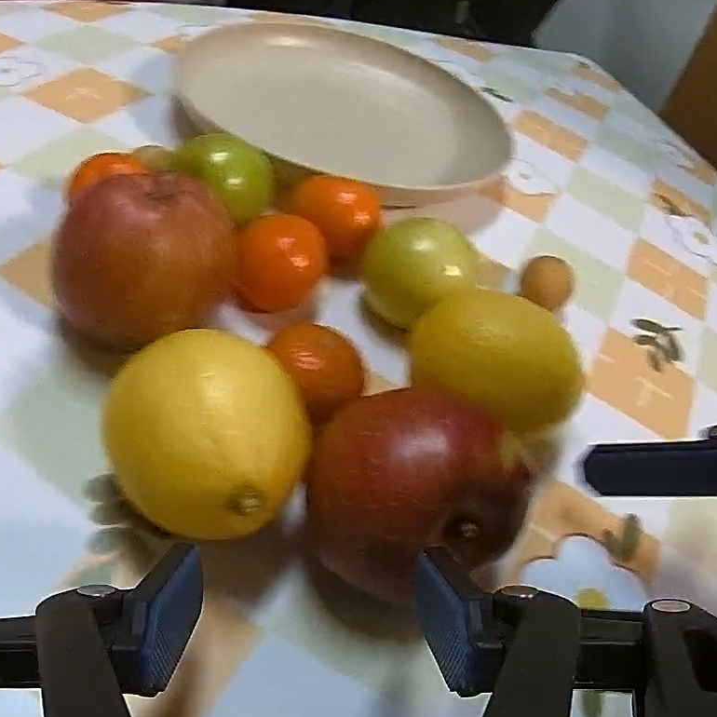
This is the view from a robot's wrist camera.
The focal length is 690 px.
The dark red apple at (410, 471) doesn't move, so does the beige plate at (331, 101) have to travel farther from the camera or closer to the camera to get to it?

closer

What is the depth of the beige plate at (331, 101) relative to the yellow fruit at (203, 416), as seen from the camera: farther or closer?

farther

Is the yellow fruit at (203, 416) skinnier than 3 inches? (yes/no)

yes

